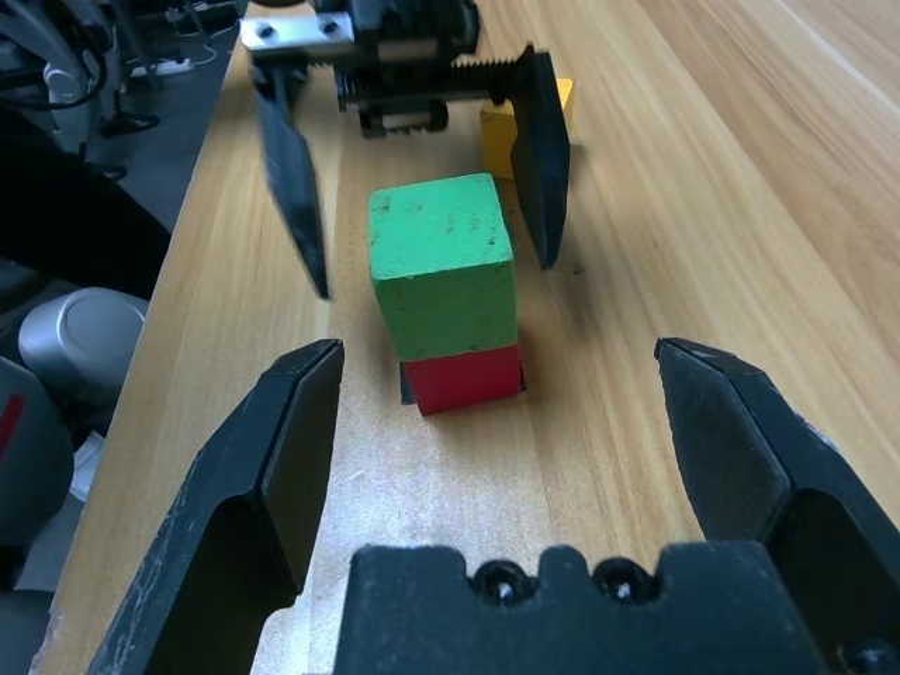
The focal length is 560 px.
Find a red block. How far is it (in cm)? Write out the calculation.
Pixel: (470, 378)
Edge pixels: (412, 389), (519, 371)
Apparent span = √((519 − 412)² + (389 − 371)²) = 109 px
True span ≈ 3.9 cm
Distance from the camera = focal length × true span ÷ apparent span = 560 × 3.9 ÷ 109 = 20.0 cm
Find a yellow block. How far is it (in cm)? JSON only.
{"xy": [498, 120], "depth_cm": 27.1}
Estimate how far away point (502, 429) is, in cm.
20.7
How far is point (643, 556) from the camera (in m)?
0.17
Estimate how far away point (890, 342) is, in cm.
21.1
